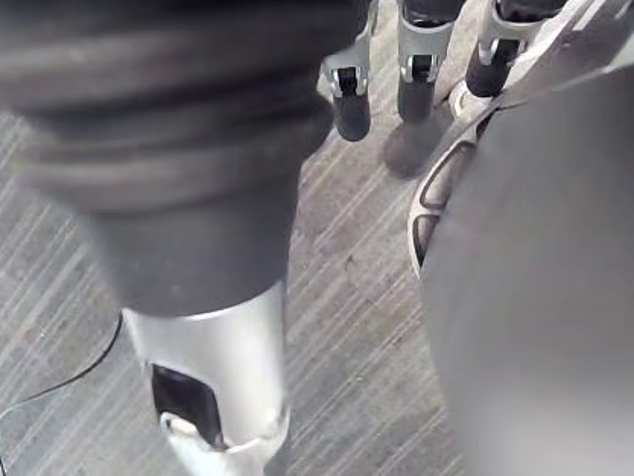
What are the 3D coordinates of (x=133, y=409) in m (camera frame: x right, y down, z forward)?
(-0.273, 0.255, 0.688)

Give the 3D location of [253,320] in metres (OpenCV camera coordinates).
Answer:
(-0.009, 0.011, 0.064)

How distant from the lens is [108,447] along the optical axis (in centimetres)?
70.2

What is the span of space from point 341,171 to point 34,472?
2.205 feet

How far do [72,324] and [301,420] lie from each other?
370 mm

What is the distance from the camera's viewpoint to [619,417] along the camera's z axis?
9.8 cm

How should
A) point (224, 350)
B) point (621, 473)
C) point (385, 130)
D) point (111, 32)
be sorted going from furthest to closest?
1. point (385, 130)
2. point (621, 473)
3. point (224, 350)
4. point (111, 32)

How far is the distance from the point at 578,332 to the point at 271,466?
82 millimetres

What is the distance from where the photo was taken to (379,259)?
0.60 meters

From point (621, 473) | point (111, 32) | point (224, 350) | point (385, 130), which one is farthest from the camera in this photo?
point (385, 130)

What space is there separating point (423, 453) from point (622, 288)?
0.59m

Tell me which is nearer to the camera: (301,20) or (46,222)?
(301,20)

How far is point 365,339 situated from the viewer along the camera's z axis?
61.9 cm

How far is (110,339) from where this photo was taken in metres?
0.68

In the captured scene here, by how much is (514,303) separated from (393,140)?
18.39 inches

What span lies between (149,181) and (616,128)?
13.7 cm

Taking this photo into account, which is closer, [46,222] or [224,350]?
[224,350]

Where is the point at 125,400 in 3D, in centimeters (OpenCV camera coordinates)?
(-28.4, 24.2, 68.9)

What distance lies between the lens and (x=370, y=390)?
0.62m

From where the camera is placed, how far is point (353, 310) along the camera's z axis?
61.7 cm

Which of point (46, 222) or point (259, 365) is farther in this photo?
point (46, 222)

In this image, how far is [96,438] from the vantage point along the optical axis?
0.70 metres

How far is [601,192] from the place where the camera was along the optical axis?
0.12 m
